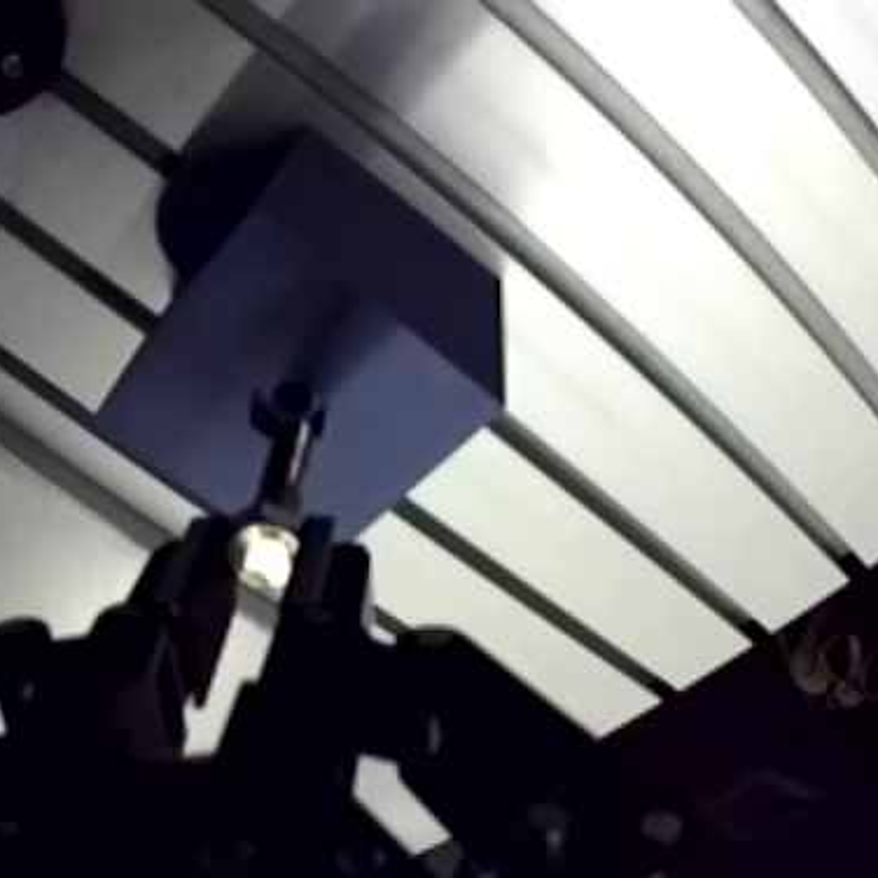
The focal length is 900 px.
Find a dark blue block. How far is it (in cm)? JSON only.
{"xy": [332, 297], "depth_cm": 19.7}
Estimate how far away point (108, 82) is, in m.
0.23
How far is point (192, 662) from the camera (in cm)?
14.5
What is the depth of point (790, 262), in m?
0.26
